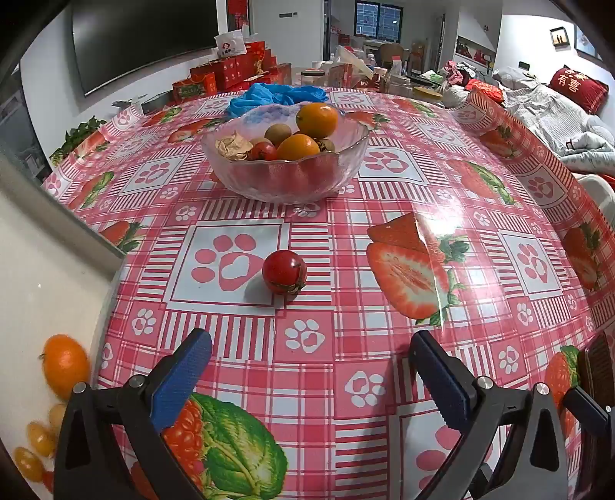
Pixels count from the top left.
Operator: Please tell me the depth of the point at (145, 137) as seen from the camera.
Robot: approx. 30.0 cm
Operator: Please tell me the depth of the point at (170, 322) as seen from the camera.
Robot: approx. 11.8 cm
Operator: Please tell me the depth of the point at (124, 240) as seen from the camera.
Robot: approx. 15.6 cm
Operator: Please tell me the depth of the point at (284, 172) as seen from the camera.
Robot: approx. 13.0 cm
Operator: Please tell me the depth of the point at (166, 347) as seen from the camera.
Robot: approx. 10.9 cm
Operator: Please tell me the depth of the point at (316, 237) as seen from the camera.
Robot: approx. 15.5 cm
